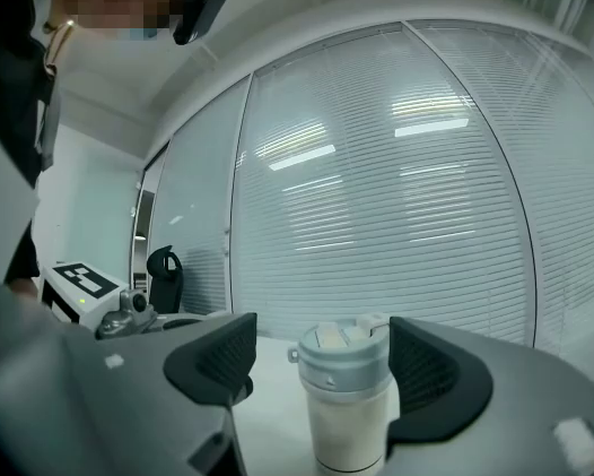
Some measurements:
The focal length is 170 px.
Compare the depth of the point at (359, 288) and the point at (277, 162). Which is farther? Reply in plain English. In this photo, of the point at (359, 288) and the point at (277, 162), the more distant one is the point at (277, 162).
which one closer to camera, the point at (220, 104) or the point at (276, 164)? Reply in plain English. Of the point at (220, 104) and the point at (276, 164), the camera is closer to the point at (276, 164).
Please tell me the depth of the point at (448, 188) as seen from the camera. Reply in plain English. The distance from the camera to the point at (448, 188) comes out to 38.4 cm.
